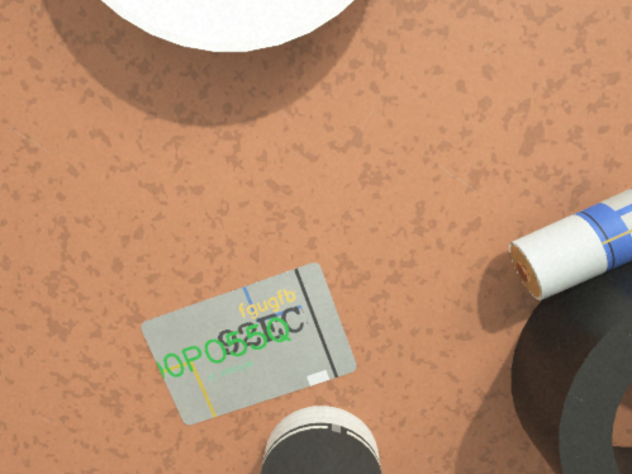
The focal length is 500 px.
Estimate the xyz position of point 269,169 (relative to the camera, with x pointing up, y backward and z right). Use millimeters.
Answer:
(28, -211, -20)

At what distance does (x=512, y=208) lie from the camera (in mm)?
211

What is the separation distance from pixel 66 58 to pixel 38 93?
19 mm

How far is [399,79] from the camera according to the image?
204 millimetres

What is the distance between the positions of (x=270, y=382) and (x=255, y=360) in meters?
0.012

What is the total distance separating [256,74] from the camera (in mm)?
205

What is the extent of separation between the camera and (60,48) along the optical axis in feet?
0.672

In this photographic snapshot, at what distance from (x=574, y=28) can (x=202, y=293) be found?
0.187 meters

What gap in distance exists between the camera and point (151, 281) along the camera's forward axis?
21.9 cm

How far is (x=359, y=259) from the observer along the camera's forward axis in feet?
0.708

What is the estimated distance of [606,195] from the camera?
209mm

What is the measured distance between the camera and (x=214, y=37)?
182 millimetres

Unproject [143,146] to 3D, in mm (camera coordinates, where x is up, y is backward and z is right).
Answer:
(38, -210, -72)

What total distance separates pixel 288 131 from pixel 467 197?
80mm
